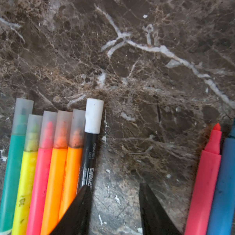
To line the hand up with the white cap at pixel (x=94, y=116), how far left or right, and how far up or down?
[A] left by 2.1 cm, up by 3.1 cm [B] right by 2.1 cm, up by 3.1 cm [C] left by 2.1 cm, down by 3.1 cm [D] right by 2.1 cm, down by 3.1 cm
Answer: [A] left by 2.1 cm, up by 3.1 cm
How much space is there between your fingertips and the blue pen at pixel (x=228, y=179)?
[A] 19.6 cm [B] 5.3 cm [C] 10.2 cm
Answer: [C] 10.2 cm
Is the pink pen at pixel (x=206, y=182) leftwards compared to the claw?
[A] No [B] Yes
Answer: [A] No
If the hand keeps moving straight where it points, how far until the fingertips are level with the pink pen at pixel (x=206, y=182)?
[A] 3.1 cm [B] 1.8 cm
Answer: [B] 1.8 cm
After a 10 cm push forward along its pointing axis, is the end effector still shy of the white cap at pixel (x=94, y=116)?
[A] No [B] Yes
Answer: [A] No
